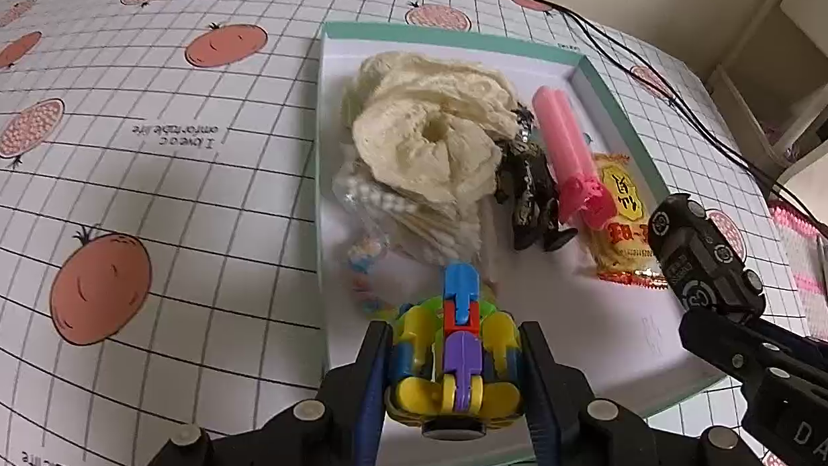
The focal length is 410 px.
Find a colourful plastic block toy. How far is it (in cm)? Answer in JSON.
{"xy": [453, 368], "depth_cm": 9.3}
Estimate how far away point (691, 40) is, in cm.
52.1
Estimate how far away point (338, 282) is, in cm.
19.6
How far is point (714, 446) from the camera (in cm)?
6.1
